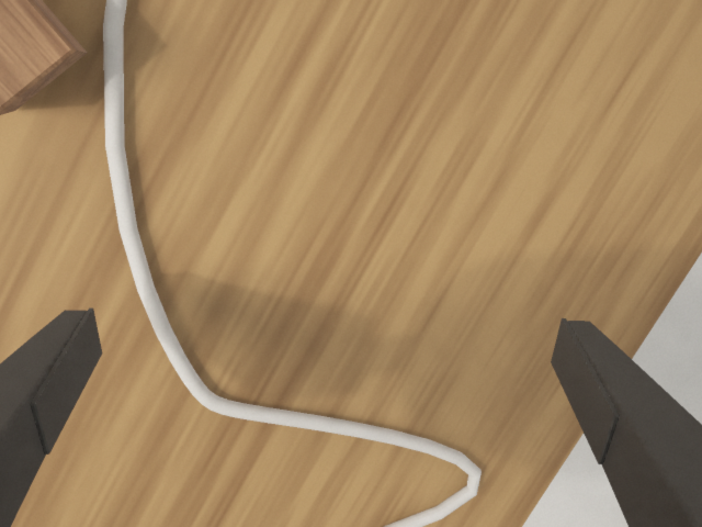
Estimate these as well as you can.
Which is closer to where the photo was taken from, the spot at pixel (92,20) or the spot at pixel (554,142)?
spot at pixel (92,20)
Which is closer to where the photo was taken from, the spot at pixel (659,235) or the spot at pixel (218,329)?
spot at pixel (218,329)
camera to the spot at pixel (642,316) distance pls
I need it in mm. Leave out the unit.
213
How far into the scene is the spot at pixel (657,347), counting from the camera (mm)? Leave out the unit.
220
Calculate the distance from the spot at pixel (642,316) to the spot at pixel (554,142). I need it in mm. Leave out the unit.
72
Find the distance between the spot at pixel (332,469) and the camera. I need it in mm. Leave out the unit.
196
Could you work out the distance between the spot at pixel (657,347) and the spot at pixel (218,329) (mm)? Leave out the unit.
151
